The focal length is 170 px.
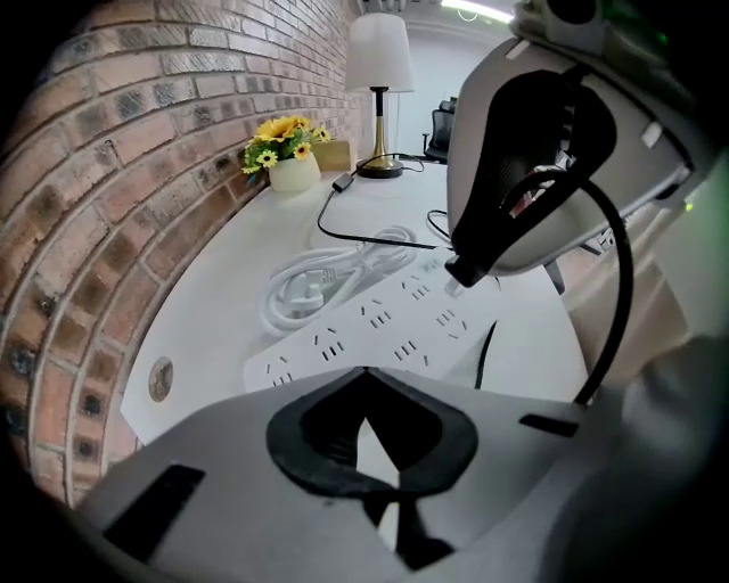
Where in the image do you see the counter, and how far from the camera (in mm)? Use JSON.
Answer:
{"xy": [216, 297], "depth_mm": 185}

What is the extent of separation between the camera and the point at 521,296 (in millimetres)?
171

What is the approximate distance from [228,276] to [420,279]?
252mm

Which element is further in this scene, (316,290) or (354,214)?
(354,214)

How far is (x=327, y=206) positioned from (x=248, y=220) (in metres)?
0.165

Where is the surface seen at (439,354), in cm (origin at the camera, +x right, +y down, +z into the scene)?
(5.2, 4.9, 11.2)

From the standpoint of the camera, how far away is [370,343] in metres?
0.119

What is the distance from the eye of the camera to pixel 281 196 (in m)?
0.354

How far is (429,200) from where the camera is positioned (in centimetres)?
31.3

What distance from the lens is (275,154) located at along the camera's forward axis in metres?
0.251

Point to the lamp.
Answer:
(377,57)

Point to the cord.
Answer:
(375, 240)

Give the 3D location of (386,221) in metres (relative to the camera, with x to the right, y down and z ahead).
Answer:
(0.034, -0.105, 0.266)

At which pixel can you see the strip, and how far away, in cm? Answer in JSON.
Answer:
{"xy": [366, 331], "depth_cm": 12.4}

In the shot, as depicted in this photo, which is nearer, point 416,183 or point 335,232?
point 335,232

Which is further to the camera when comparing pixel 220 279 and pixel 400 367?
pixel 220 279

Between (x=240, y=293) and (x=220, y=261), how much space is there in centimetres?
10.1

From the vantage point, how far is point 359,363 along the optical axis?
11.1cm

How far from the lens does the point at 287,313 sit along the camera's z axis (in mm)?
134

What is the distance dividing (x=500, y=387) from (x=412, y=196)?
0.346m

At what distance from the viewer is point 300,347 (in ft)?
0.390
